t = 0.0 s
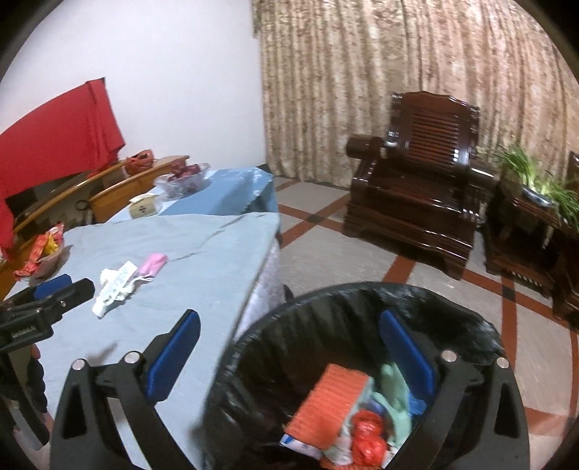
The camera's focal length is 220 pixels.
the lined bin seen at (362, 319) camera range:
30.4 cm
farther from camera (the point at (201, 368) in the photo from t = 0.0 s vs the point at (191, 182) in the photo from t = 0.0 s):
the point at (191, 182) in the photo from t = 0.0 s
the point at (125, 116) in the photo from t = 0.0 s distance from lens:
121.0 cm
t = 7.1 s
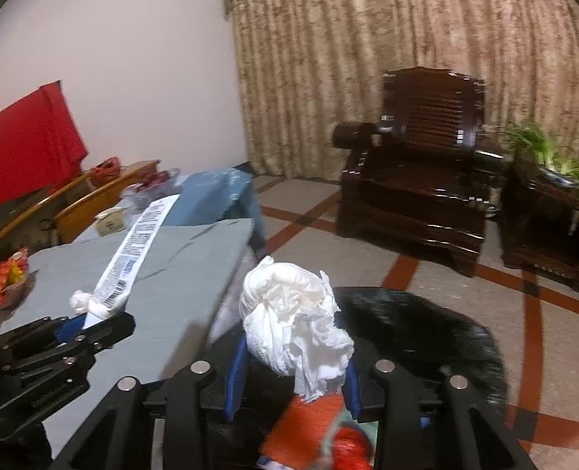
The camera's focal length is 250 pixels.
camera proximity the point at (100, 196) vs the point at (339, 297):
the point at (339, 297)
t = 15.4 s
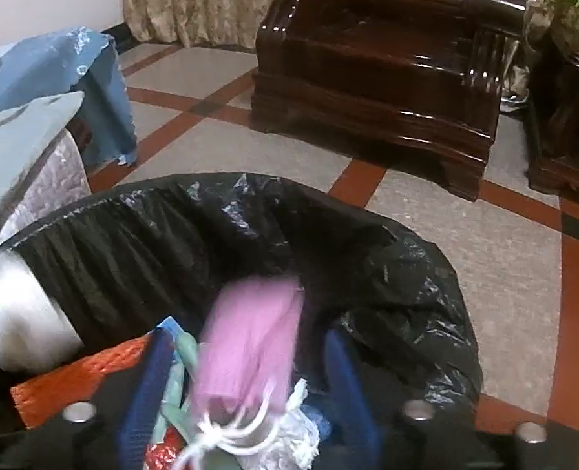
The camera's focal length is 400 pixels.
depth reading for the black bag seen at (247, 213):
28.3 cm
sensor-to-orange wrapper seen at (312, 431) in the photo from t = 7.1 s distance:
24.3 cm
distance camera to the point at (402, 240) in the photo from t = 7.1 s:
130.7 cm
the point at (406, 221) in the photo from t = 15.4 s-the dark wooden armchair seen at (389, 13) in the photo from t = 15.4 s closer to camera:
the point at (406, 221) in the photo from t = 15.4 s
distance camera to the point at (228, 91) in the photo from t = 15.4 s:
164.5 cm
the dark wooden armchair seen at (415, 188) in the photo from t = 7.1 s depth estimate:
104.8 cm
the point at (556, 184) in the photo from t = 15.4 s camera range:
112.0 cm
